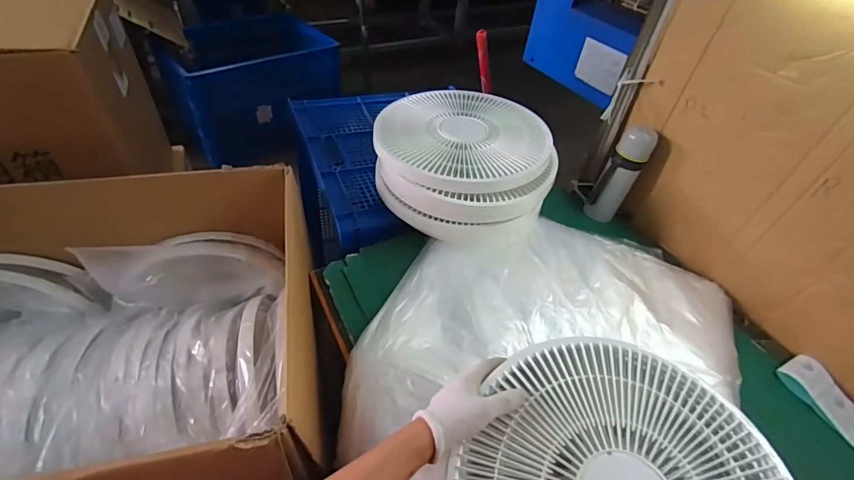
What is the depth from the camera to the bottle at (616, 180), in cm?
87.1
